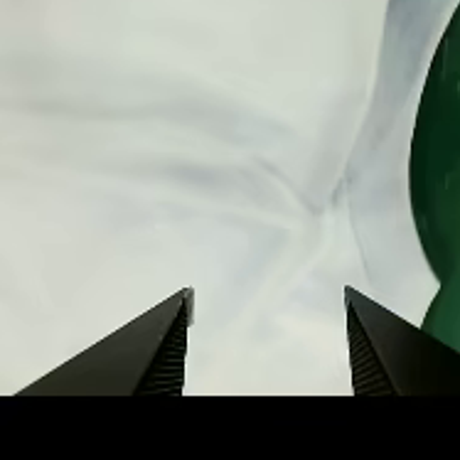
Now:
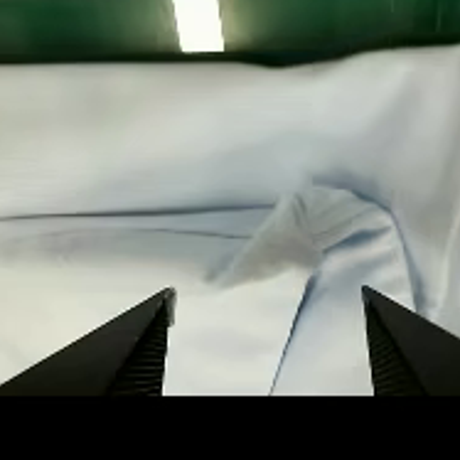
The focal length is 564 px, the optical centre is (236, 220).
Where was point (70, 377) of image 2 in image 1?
on the gripper
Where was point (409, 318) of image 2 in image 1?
on the gripper
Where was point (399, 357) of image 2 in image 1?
on the gripper
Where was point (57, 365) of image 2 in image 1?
on the gripper
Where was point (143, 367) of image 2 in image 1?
on the gripper
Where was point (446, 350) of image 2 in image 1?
on the gripper
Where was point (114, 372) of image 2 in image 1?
on the gripper
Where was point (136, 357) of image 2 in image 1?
on the gripper
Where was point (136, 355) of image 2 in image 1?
on the gripper
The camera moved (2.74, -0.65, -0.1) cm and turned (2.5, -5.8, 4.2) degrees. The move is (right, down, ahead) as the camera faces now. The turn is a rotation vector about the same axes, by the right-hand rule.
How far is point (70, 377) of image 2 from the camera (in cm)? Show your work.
Same point in image 1: it moves with the camera, so can't triangulate
Depth by eye ≈ 11.1 cm
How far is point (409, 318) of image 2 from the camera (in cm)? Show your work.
Same point in image 1: it moves with the camera, so can't triangulate
Depth by eye ≈ 13.9 cm
